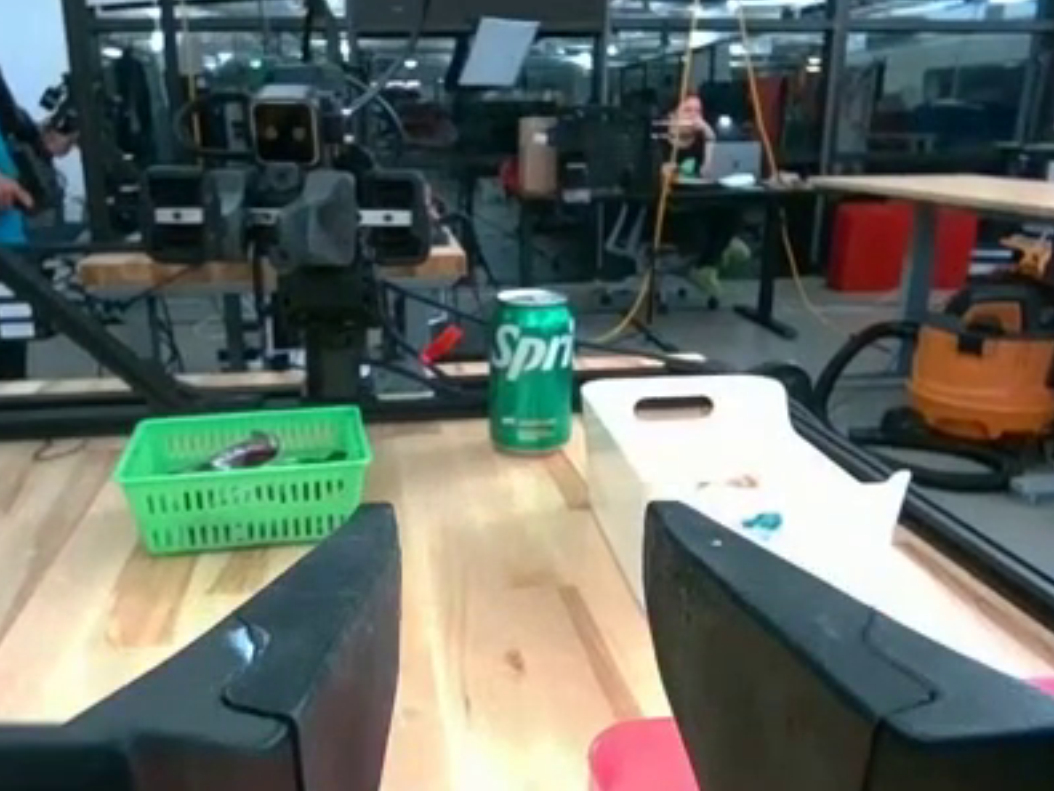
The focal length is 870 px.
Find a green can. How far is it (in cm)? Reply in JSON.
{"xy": [533, 336], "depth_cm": 64.5}
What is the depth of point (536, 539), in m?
0.544
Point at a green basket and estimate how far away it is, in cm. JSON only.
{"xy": [286, 502], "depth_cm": 52.6}
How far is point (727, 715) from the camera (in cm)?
8.3
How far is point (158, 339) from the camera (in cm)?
179.3
